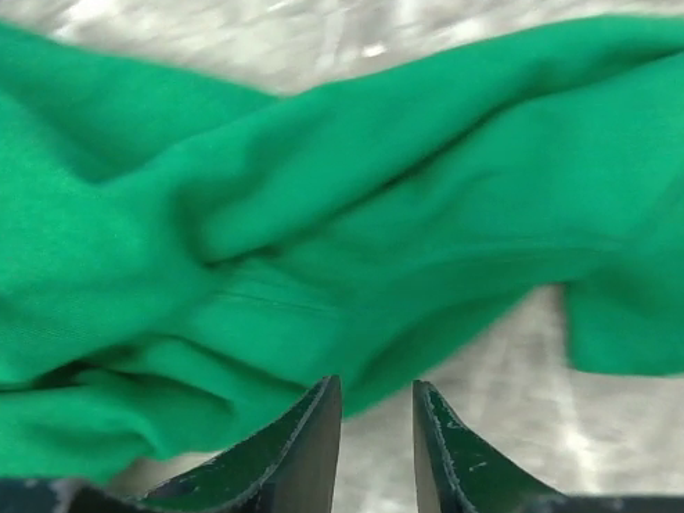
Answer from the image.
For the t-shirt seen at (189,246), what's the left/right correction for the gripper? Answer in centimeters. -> 5.3 left
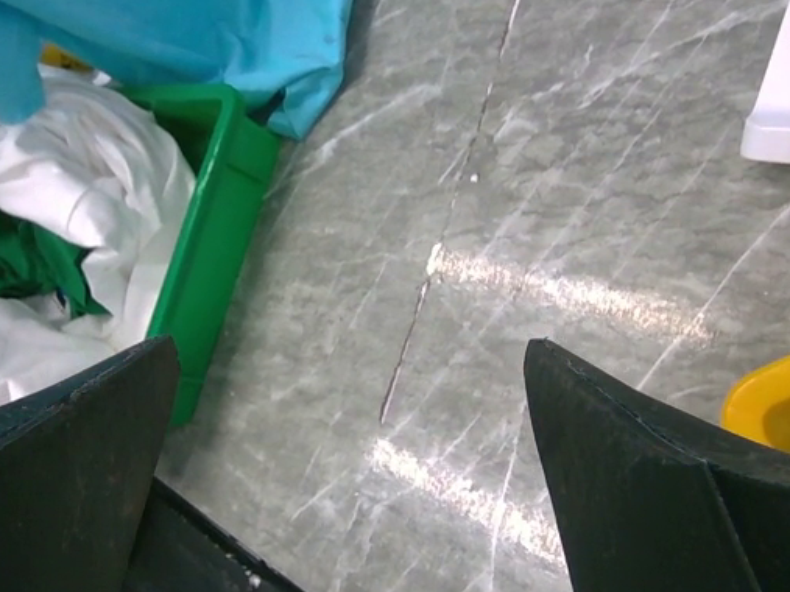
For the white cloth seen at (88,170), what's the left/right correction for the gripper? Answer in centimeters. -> 19.8 left
